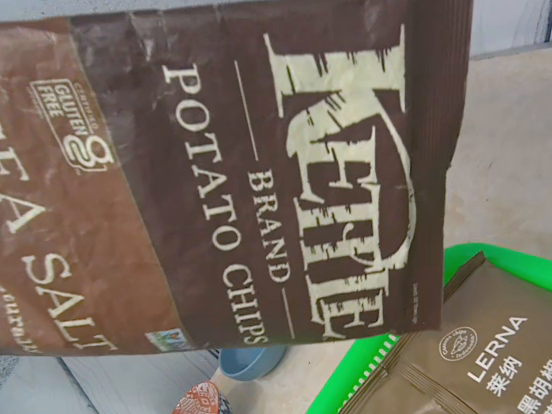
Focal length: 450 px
1. What's the range from the camera to the spot at pixel [321, 205]?
185 mm
2. Is the spot at pixel [487, 338] at a shallower depth than the spot at pixel [299, 219]?
no
3. Let me check the distance from the spot at pixel [487, 338] to the spot at pixel [215, 409].
380 mm
4. Which is nearest the camera out of the spot at pixel [215, 409] and the spot at pixel [383, 221]?
the spot at pixel [383, 221]
